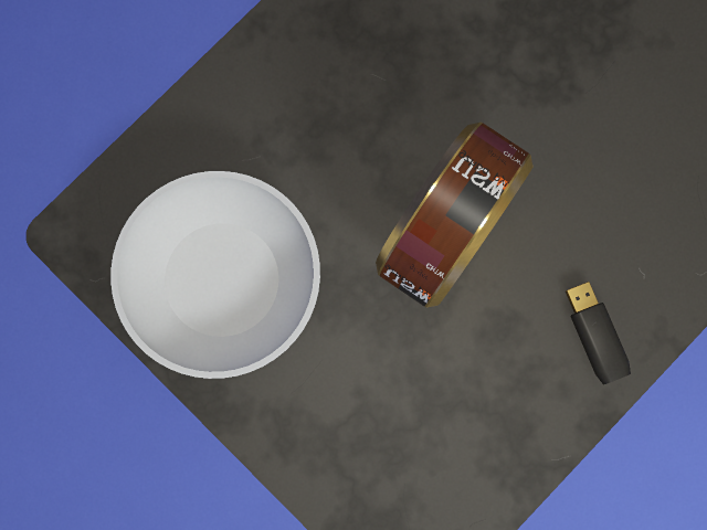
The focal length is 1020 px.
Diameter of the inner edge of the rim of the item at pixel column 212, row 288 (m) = 0.093
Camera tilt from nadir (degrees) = 8
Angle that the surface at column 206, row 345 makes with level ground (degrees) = 42
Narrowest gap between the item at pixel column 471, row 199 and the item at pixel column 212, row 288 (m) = 0.028
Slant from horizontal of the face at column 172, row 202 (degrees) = 57
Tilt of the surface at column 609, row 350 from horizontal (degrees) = 0
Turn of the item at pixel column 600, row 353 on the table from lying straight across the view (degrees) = 68
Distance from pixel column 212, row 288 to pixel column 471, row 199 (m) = 0.148
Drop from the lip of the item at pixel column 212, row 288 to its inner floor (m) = 0.024
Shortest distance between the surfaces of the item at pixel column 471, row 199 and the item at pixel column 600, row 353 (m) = 0.049
